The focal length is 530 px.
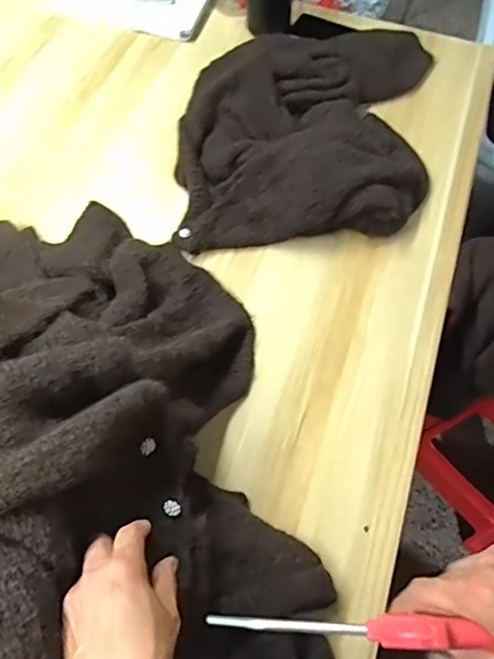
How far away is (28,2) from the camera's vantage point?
0.965 metres

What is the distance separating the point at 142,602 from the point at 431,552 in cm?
107.4

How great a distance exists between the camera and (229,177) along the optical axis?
29.50 inches

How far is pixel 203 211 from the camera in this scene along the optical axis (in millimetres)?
740

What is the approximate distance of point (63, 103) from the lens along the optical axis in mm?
893

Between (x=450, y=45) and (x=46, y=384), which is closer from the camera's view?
(x=46, y=384)

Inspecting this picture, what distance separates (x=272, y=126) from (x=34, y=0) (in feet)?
1.857

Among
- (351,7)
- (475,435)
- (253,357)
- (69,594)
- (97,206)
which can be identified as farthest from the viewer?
(475,435)

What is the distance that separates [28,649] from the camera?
31.6 cm

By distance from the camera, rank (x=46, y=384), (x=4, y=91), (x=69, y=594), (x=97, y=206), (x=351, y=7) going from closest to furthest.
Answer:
1. (x=69, y=594)
2. (x=46, y=384)
3. (x=97, y=206)
4. (x=4, y=91)
5. (x=351, y=7)

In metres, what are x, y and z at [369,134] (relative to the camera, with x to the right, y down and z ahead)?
(0.174, -0.277, 0.747)

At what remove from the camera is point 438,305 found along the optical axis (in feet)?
2.318

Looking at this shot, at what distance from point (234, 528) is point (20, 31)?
931 millimetres

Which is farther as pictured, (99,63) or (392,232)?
(99,63)

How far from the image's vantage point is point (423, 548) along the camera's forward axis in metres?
1.233

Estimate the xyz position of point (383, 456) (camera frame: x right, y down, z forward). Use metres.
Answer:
(0.160, 0.149, 0.619)

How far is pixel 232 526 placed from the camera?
20.20 inches

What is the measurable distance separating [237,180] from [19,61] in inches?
19.58

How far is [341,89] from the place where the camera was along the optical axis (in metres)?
0.843

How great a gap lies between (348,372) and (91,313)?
1.064 feet

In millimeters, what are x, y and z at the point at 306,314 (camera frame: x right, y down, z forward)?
(79, -19, 697)

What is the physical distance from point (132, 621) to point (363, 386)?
407 mm

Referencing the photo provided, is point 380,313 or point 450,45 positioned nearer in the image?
point 380,313
